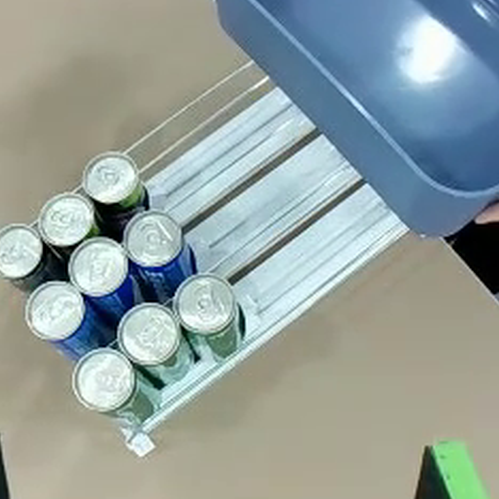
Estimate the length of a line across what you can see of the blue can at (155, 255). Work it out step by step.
Actual size ~ 4.7 cm
Edges: (137, 268), (183, 237)
Apparent size = sqrt((183 - 137)**2 + (268 - 237)**2) = 55 px
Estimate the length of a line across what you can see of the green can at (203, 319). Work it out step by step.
Actual size ~ 4.9 cm
Edges: (184, 329), (238, 303)
Apparent size = sqrt((238 - 184)**2 + (329 - 303)**2) = 60 px
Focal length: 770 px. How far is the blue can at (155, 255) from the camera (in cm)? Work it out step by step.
Depth = focal length * actual size / apparent size = 770 * 4.7 / 55 = 65.8 cm
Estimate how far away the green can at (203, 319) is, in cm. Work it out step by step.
Depth = focal length * actual size / apparent size = 770 * 4.9 / 60 = 62.9 cm
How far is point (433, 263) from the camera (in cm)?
76.2
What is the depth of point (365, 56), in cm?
57.0
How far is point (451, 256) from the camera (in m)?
0.762
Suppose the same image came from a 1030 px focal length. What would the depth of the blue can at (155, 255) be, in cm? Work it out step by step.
Depth = focal length * actual size / apparent size = 1030 * 4.7 / 55 = 88.0 cm
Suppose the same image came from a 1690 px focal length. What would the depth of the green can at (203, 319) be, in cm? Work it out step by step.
Depth = focal length * actual size / apparent size = 1690 * 4.9 / 60 = 138.0 cm
